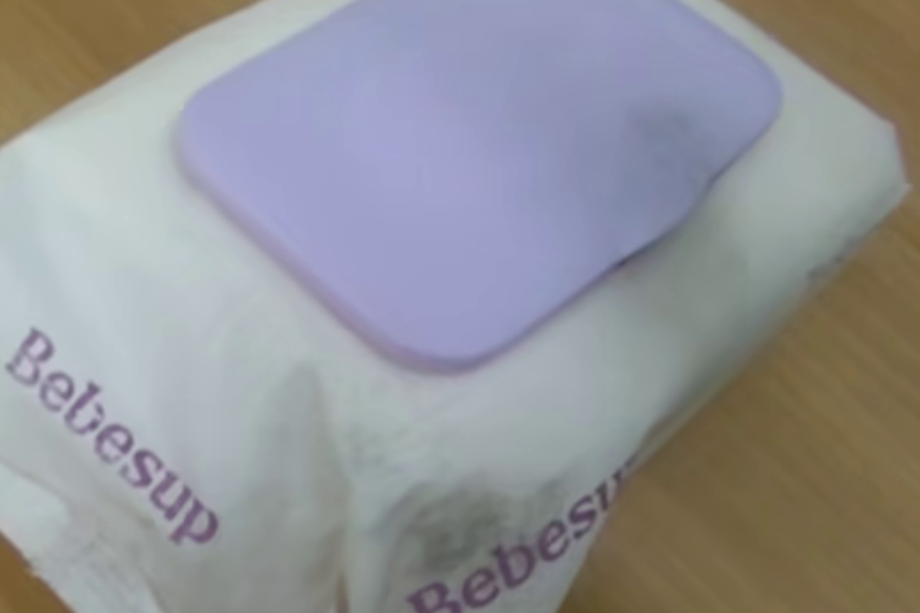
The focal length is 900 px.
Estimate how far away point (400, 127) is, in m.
0.147
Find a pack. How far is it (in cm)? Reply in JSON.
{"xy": [285, 462], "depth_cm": 12.8}
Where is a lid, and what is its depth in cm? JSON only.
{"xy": [478, 134], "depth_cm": 14.9}
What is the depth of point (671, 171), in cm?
15.6
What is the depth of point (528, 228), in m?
0.142
